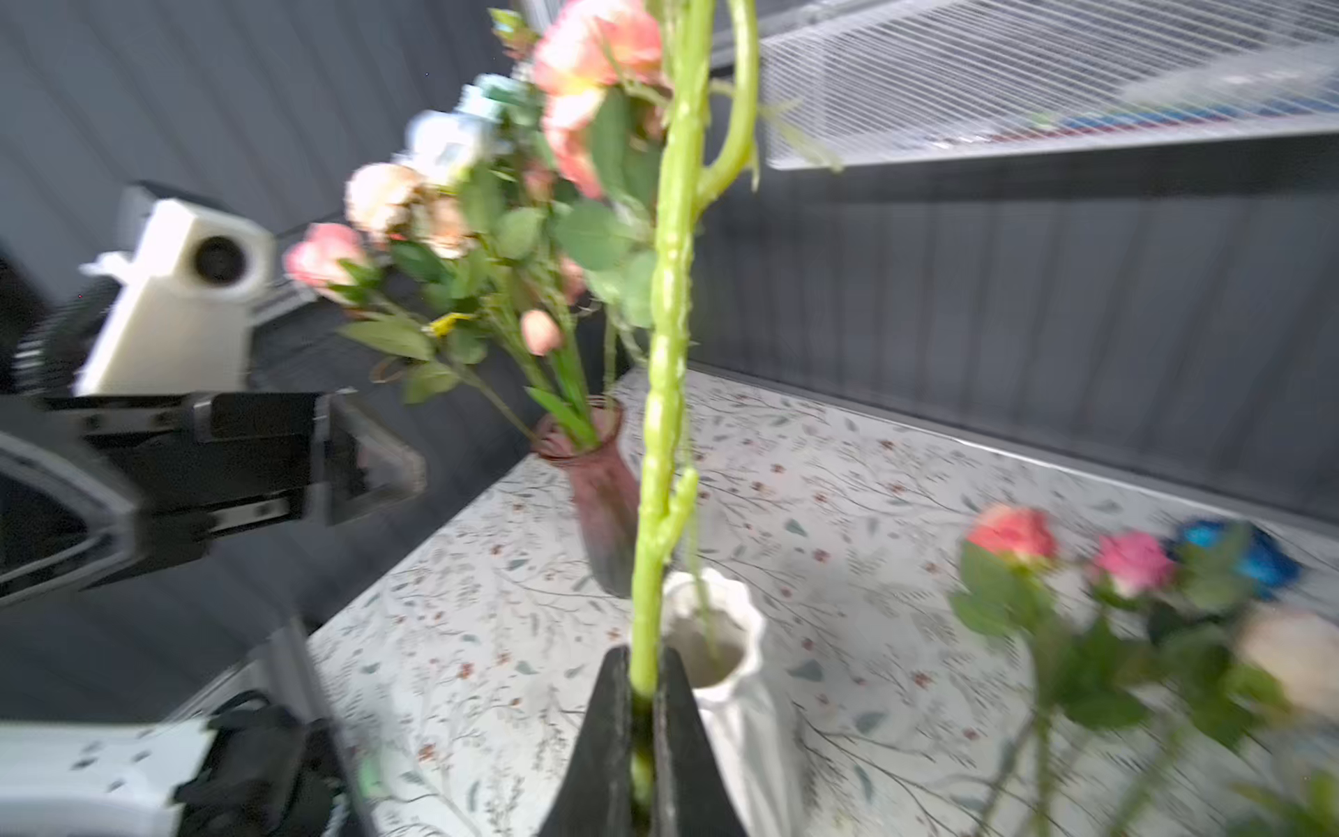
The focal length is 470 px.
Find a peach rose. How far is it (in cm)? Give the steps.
Pixel: (1011, 533)
Edges: (1009, 560), (1017, 508)
Size in pixels = sqrt((1017 - 1009)^2 + (560 - 508)^2) = 53 px
True size: about 4.7 cm
Depth = focal length * true size / size in pixels = 470 * 4.7 / 53 = 41.7 cm
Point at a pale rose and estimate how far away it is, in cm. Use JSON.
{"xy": [541, 333], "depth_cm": 46.1}
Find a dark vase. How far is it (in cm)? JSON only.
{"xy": [602, 480], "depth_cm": 47.6}
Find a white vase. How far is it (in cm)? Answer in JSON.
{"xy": [746, 710], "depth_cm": 24.3}
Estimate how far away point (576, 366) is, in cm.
48.0
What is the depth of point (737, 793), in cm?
26.8
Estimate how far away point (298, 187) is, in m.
0.57
